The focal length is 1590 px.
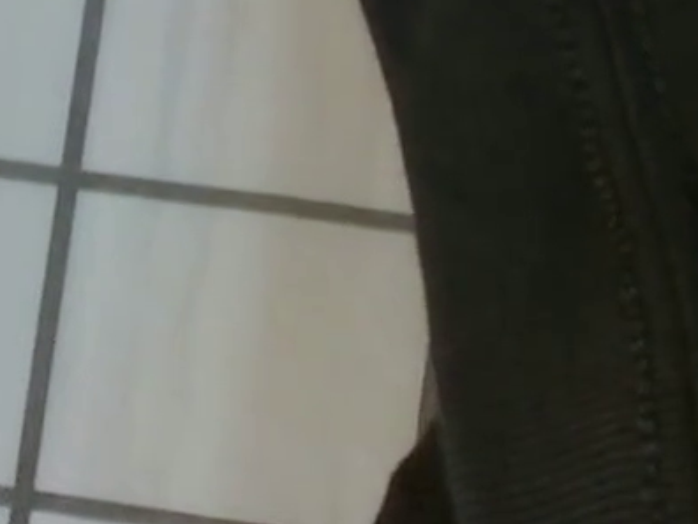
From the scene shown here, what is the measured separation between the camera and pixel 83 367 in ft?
0.643

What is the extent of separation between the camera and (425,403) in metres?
0.200

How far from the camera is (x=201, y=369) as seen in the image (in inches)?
7.76

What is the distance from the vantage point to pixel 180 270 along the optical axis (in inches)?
7.79

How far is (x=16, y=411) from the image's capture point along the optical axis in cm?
19.5

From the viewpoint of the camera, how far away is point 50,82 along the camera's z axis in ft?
0.650

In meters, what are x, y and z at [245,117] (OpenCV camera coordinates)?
(-0.013, -0.018, 0.200)

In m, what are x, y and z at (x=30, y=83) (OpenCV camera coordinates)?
(-0.040, -0.023, 0.198)

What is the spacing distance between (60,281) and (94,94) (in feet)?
0.079

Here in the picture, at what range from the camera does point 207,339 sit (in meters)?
0.197

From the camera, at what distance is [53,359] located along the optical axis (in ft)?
0.642

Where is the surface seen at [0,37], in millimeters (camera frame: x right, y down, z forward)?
(-44, -28, 198)

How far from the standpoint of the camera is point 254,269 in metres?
0.199
